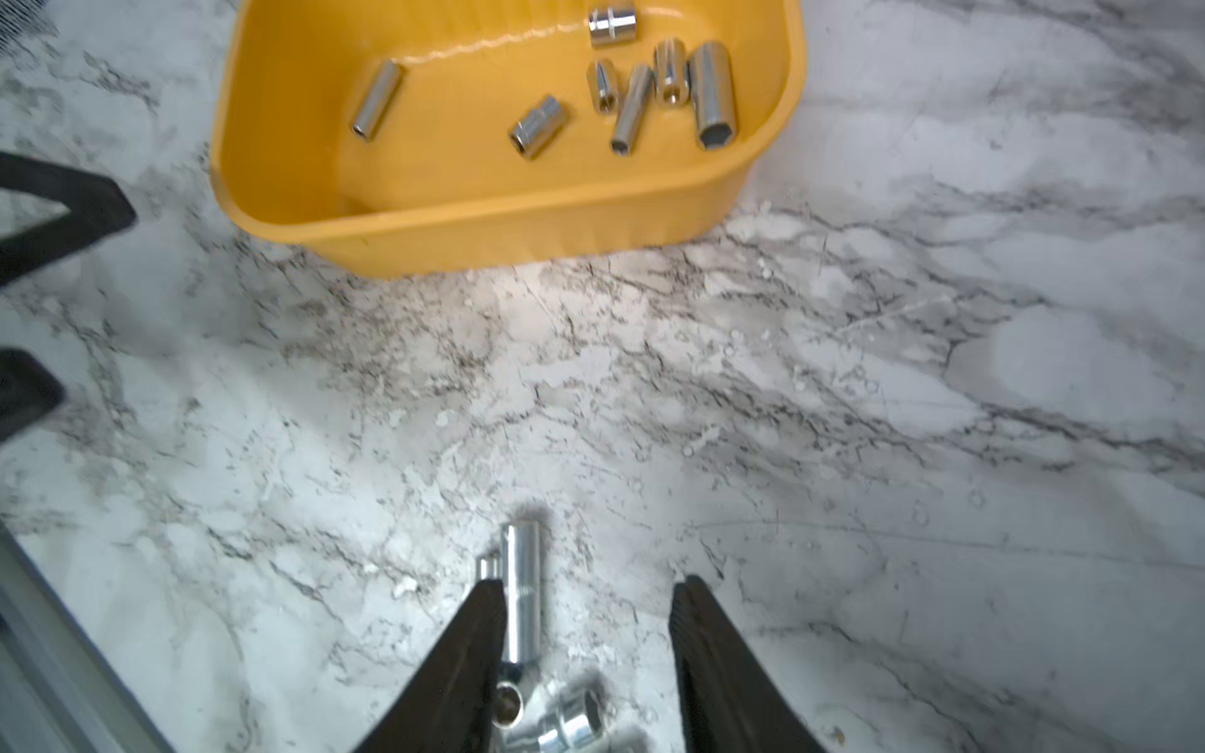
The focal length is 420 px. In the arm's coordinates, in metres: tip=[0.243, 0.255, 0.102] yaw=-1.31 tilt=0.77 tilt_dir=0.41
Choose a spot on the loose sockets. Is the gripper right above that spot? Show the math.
Loose sockets: pixel (522, 588)
Going straight down, the gripper lands at: (619, 558)
Offset right in the image ~ -0.038 m
Offset up in the image ~ -0.011 m
Image right, in the arm's axes = (cos(yaw), sin(yaw)) = (cos(-1.31), sin(-1.31)) = (0.258, -0.966)
Image up, in the arm's axes = (-sin(yaw), cos(yaw)) = (0.966, 0.258)
Move = offset right * image right + offset up * image up = -0.038 * (0.258, -0.966) + (-0.011) * (0.966, 0.258) = (-0.020, 0.034) m
New position = tip + move = (0.243, 0.255) + (-0.020, 0.034) = (0.223, 0.289) m
Length of the move = sqrt((-0.020)**2 + 0.034**2) = 0.039 m
Lined up (within 0.02 m)? 0.039 >= 0.02, so no
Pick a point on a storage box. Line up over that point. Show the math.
Storage box: pixel (522, 228)
Going straight down, the gripper lands at: (619, 558)
Offset right in the image ~ -0.033 m
Offset up in the image ~ 0.120 m
Image right, in the arm's axes = (cos(yaw), sin(yaw)) = (cos(-1.31), sin(-1.31)) = (0.258, -0.966)
Image up, in the arm's axes = (-sin(yaw), cos(yaw)) = (0.966, 0.258)
Move = offset right * image right + offset up * image up = -0.033 * (0.258, -0.966) + 0.120 * (0.966, 0.258) = (0.107, 0.063) m
New position = tip + move = (0.243, 0.255) + (0.107, 0.063) = (0.350, 0.318) m
Length of the move = sqrt(0.107**2 + 0.063**2) = 0.124 m
Already lined up (within 0.02 m)? 0.124 >= 0.02, so no
